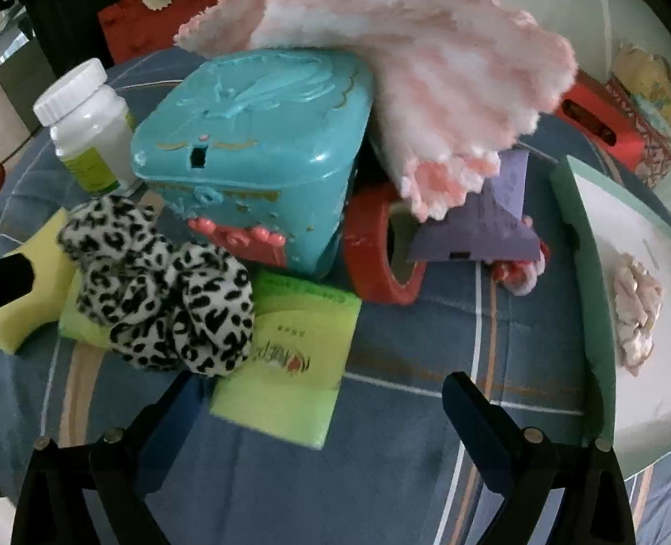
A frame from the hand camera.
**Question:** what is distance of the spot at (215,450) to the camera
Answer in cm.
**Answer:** 10.8 cm.

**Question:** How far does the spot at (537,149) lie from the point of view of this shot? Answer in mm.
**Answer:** 204 mm.

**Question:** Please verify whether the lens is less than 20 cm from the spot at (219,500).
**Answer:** Yes.

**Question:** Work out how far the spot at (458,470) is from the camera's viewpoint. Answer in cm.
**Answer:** 10.5 cm.

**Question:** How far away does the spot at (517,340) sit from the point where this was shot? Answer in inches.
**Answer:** 5.2 in.

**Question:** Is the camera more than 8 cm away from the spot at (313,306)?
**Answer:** Yes.

